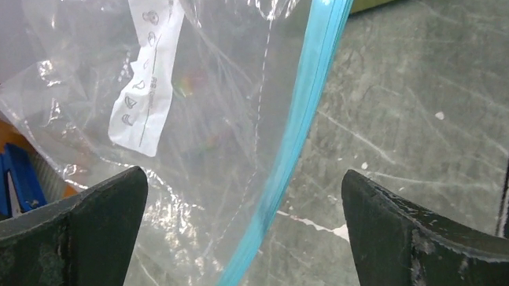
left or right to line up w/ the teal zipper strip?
right
